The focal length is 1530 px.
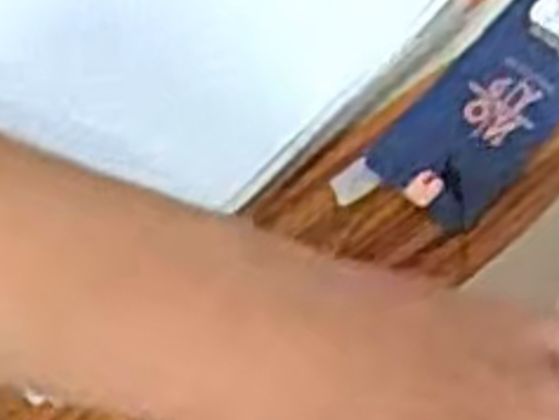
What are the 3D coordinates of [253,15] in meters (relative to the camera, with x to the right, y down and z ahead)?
(-0.009, -0.071, 0.561)

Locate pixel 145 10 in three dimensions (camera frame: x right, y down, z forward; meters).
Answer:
(-0.049, -0.074, 0.579)

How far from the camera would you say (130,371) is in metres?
0.408

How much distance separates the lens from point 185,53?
1.869ft

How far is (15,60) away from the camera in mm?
592

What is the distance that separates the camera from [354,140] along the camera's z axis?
545 millimetres

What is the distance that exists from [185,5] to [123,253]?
0.188m

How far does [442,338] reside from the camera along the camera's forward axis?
41.8 centimetres

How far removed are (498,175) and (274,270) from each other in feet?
0.473

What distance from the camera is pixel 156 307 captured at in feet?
1.332

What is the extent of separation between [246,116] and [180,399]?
0.168 meters

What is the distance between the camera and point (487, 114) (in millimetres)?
545

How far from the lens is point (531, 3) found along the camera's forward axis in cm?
56.2

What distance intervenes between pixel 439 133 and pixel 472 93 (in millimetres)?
20

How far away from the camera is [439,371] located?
0.412 m

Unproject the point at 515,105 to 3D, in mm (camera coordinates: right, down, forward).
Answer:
(85, -38, 546)
